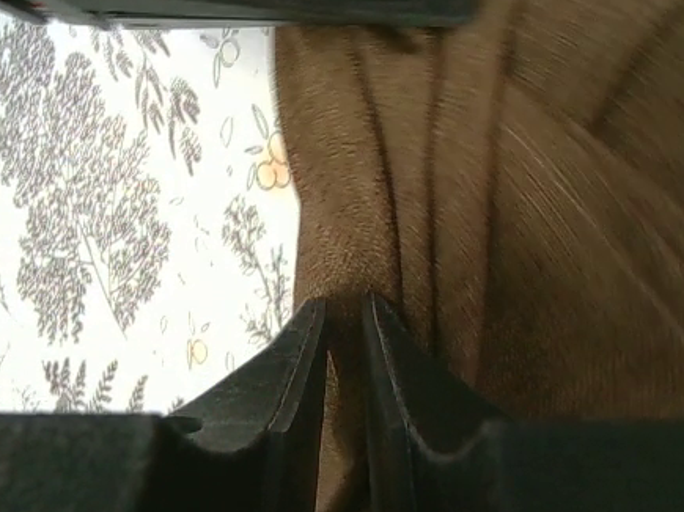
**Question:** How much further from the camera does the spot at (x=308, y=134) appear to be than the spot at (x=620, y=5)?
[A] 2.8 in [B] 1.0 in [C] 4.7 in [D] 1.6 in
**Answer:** [D]

